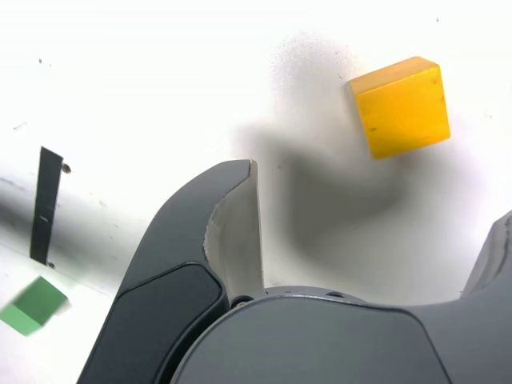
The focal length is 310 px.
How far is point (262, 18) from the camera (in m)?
0.186
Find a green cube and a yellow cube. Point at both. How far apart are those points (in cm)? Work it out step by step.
Green cube: at (31, 303), depth ≈ 33.1 cm
Yellow cube: at (400, 106), depth ≈ 16.0 cm
Difference in the image plane ≈ 35.4 cm
Depth difference = 33.1 − 16.0 = 17.1 cm
Distance = √(difference in the image plane² + depth difference²) = √(35.4² + 17.1²) = 39.3 cm
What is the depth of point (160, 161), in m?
0.248
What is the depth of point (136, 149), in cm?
24.7
